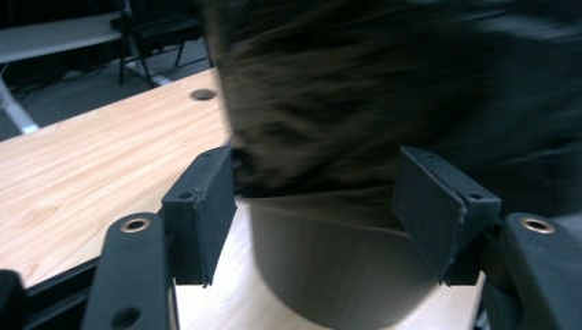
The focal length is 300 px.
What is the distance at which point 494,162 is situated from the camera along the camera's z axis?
9.9 cm

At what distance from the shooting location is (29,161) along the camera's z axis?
395 mm

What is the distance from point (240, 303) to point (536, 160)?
249 mm

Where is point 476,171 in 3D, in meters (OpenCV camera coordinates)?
(0.064, 0.002, 0.102)

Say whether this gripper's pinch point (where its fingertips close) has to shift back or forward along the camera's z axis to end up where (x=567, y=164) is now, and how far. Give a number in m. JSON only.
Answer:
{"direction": "back", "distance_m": 0.019}

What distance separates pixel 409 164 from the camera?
0.323 feet

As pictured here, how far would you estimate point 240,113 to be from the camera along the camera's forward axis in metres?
0.150

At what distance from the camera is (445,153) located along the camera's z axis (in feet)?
0.334

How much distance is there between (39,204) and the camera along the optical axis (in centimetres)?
34.2

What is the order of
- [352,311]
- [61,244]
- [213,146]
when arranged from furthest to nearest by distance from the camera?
[213,146], [61,244], [352,311]

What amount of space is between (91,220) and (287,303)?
0.236 meters

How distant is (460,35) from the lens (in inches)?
3.80

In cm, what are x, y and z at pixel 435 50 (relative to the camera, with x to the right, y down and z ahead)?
(4.9, -3.9, 10.1)

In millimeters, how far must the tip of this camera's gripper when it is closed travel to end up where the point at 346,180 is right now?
33

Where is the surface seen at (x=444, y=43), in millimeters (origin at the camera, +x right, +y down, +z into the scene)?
(51, -41, 99)

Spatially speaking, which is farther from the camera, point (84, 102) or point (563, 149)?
point (84, 102)

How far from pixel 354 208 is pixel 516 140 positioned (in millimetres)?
72

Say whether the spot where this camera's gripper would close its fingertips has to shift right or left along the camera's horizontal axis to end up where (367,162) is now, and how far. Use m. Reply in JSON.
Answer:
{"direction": "right", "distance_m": 0.022}

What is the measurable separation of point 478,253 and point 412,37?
2.78 inches

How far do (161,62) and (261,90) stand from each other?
87.73 inches

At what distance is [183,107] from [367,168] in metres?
0.475

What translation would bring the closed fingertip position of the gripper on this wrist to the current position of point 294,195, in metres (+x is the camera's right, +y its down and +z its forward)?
(-0.008, 0.009, 0.045)

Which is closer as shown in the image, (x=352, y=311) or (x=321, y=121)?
(x=321, y=121)

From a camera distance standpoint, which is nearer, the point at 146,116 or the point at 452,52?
the point at 452,52

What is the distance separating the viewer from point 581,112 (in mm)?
104

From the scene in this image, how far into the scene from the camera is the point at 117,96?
1.797m

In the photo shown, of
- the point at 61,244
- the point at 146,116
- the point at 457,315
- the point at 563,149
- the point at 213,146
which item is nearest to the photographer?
the point at 563,149
